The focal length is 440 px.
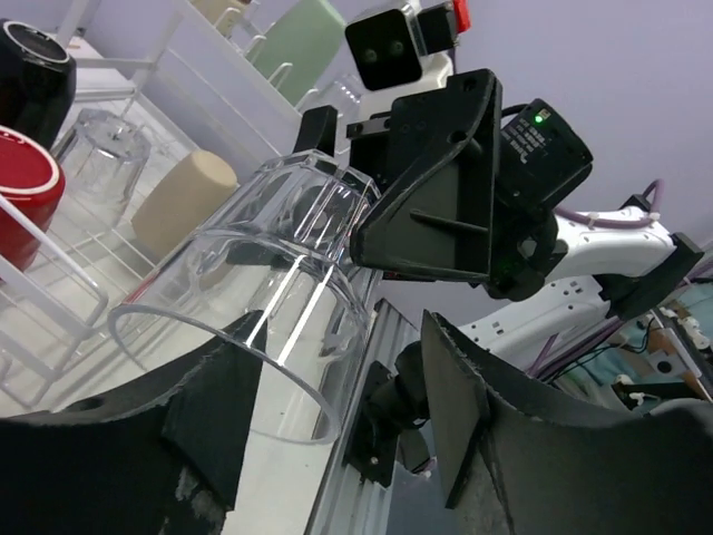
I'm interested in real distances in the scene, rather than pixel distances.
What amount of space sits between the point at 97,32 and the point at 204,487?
952 millimetres

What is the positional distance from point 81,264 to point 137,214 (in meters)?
0.074

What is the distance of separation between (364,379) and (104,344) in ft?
1.188

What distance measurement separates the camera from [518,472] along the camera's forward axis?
0.232ft

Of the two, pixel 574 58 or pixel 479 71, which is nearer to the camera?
pixel 479 71

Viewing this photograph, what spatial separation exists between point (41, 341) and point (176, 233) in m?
0.152

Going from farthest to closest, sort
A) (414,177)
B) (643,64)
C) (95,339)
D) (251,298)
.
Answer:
(643,64)
(95,339)
(414,177)
(251,298)

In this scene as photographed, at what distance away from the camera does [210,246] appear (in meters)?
0.136

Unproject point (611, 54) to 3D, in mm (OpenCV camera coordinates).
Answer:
(367, -322, 637)

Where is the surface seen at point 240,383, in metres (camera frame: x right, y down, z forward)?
(-0.034, 0.031, 0.121)

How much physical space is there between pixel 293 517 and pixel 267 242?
15.18 inches

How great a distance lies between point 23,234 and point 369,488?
433 millimetres

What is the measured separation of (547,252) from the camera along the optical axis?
34.7 centimetres

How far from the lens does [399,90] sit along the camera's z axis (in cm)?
26.4

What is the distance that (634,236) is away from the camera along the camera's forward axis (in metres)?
0.424

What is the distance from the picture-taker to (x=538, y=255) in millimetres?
343

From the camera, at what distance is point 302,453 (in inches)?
19.13

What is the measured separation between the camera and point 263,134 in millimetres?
791

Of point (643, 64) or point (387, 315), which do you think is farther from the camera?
point (387, 315)

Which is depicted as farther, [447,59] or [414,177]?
[447,59]

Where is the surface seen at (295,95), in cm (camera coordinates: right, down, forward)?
(-7.7, -19.9, 49.0)

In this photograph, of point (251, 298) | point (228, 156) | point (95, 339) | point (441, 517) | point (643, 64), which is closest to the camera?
point (251, 298)

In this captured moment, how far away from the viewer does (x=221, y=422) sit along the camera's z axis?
10.8 centimetres
